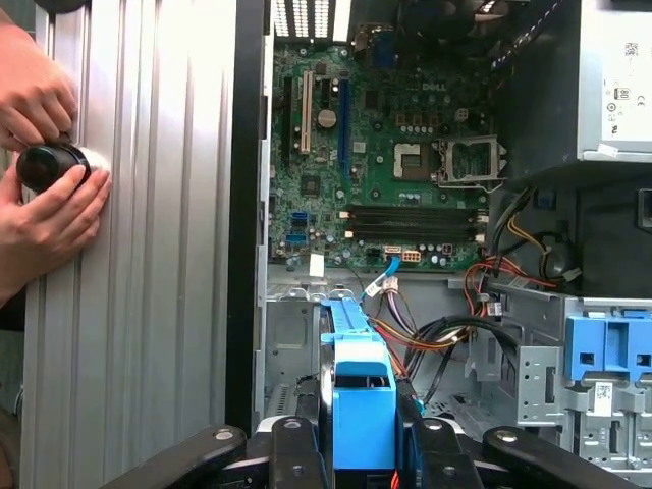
- more distant: the disk @ x=363, y=393 or the spot at x=360, y=174: The spot at x=360, y=174
- the spot at x=32, y=294 or the spot at x=373, y=358 in front: The spot at x=373, y=358
- depth reading for the spot at x=526, y=75: 382 millimetres
